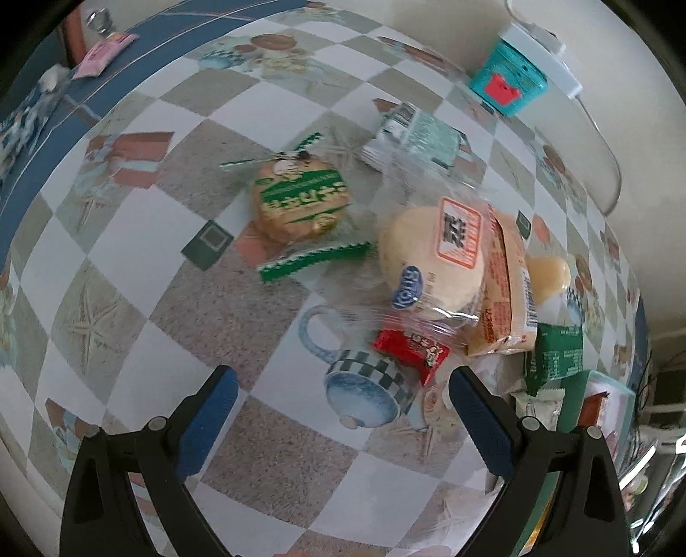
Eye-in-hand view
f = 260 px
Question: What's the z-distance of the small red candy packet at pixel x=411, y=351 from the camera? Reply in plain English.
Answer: Depth: 12.6 cm.

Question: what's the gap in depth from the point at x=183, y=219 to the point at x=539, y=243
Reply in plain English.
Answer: About 6.9 cm further away.

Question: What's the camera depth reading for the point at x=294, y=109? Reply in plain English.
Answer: 15.4 cm or so.

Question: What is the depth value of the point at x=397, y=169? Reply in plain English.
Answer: The point at x=397, y=169 sits about 15.0 cm away.

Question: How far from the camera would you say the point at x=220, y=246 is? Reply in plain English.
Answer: That's 12.6 cm.

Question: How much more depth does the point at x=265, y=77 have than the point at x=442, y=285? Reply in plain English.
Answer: Something like 4.9 cm.

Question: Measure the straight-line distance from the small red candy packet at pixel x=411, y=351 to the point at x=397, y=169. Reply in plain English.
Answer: Looks like 11.0 cm.

